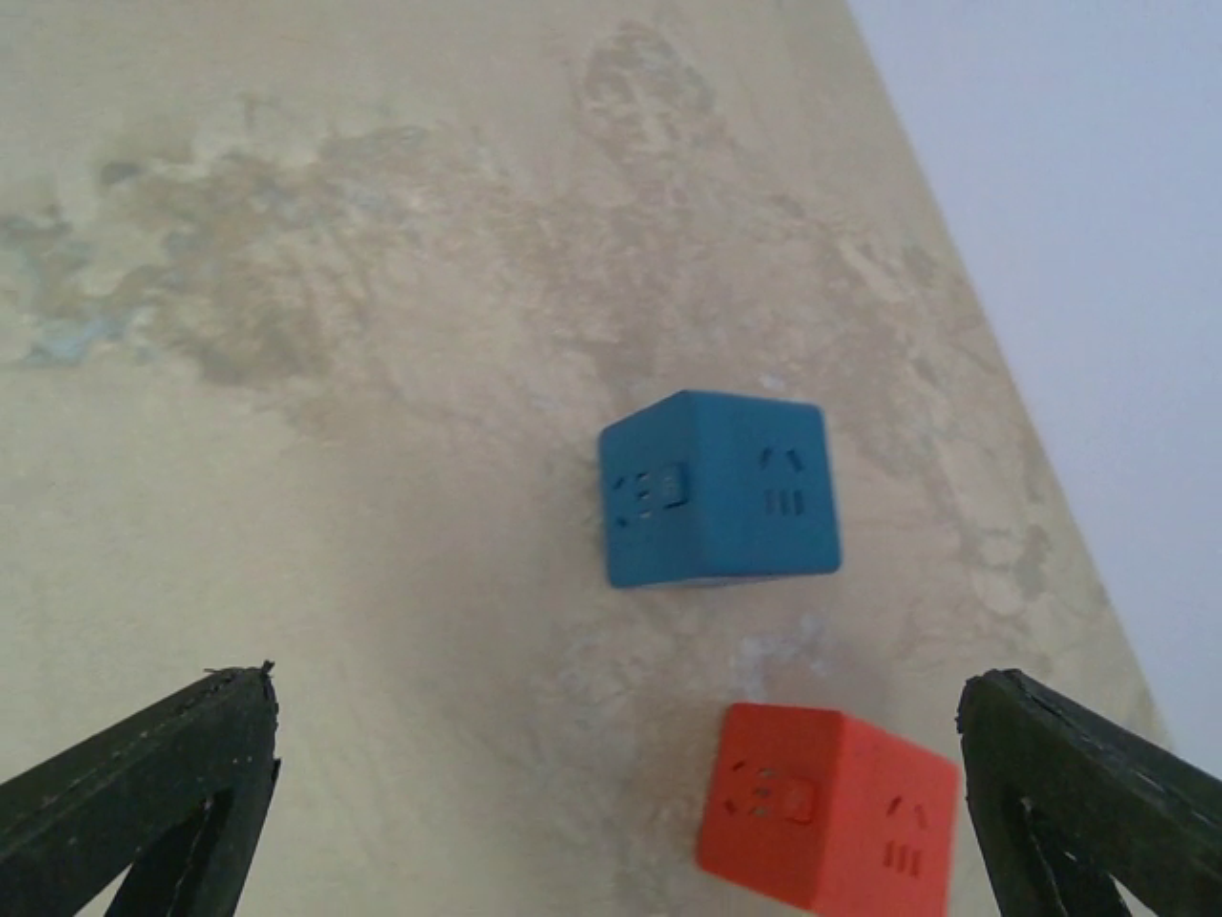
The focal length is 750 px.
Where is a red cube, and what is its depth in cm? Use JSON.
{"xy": [829, 812], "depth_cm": 22.4}
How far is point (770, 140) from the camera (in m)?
0.37
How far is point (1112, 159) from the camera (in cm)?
36.7
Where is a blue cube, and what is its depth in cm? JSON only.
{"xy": [718, 495], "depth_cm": 22.8}
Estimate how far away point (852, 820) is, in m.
0.23
